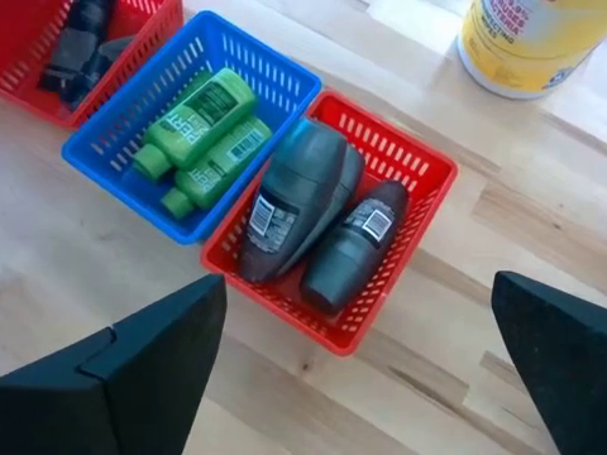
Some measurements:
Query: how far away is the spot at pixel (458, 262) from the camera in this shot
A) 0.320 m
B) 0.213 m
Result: A
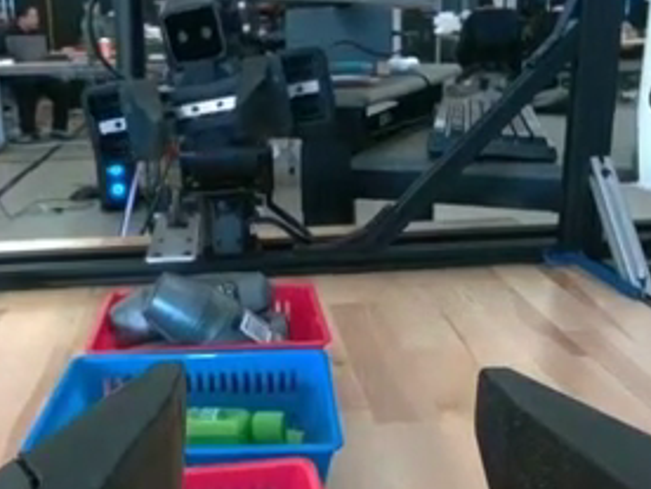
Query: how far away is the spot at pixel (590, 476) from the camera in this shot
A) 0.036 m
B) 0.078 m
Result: B
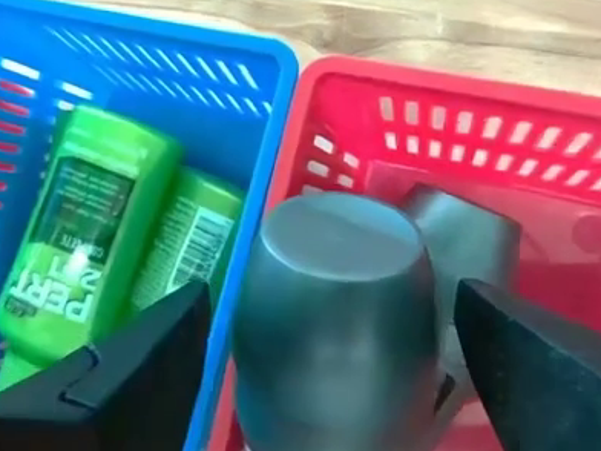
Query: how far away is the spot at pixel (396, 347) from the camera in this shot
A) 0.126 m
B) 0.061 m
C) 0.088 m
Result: C
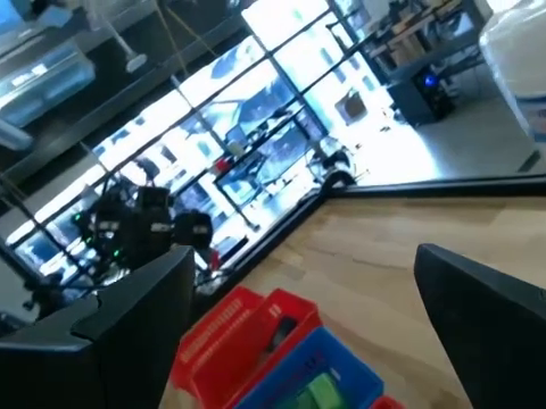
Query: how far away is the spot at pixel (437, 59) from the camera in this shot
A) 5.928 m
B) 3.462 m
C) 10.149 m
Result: B
